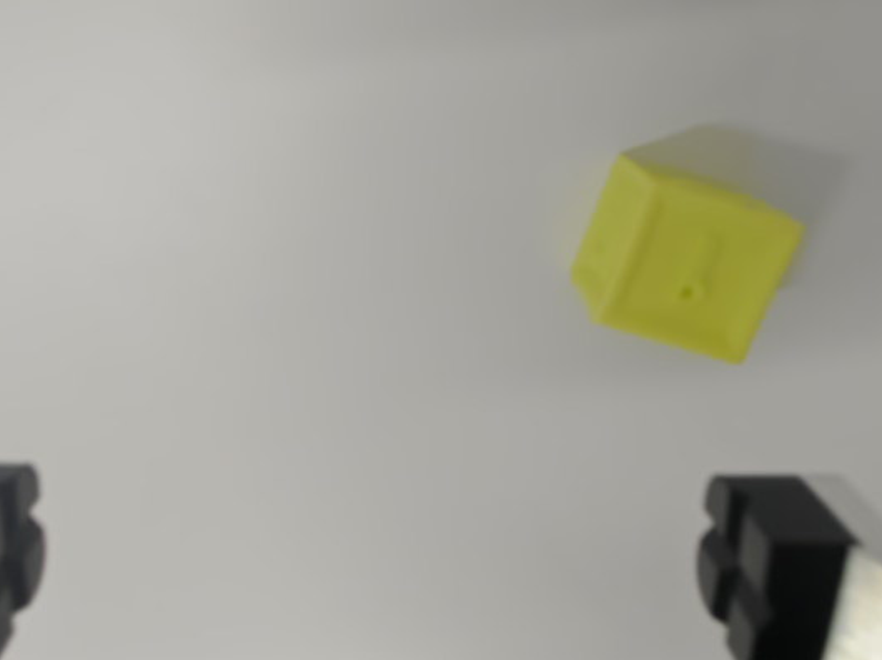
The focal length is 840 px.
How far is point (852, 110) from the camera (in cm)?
31.8
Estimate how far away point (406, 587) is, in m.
0.391
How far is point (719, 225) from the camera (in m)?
0.281
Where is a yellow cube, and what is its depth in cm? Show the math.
Location: (683, 265)
Endpoints: (589, 228), (772, 294)
Apparent span = sqrt((772 - 589)**2 + (294 - 228)**2) = 195 px
Real span ~ 6.8 cm
Depth = focal length * real span / apparent span = 840 * 6.8 / 195 = 29.3 cm
